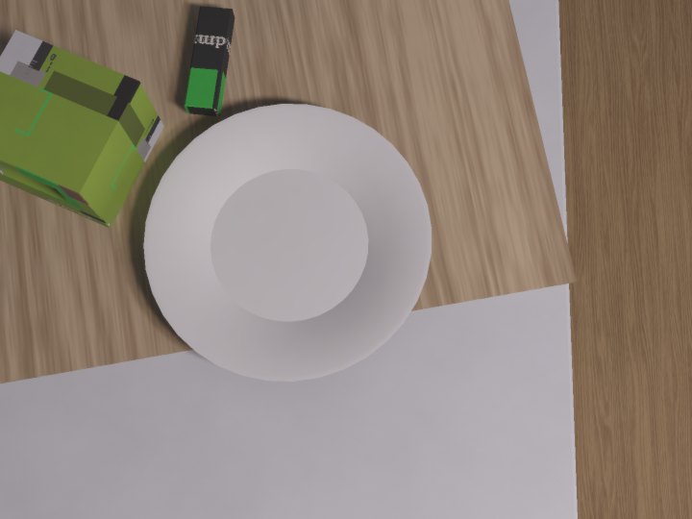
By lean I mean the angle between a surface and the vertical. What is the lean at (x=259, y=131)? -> 71 degrees.
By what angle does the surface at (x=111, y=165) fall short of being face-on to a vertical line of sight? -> 90 degrees.
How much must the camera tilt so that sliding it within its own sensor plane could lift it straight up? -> 75 degrees.
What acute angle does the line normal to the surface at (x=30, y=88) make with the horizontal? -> 90 degrees.
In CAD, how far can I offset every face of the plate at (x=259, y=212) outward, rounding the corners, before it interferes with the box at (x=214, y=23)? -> 1.1cm.
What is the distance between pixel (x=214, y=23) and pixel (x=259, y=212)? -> 11.5cm.
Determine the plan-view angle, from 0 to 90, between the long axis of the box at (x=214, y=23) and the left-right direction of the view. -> 84 degrees.
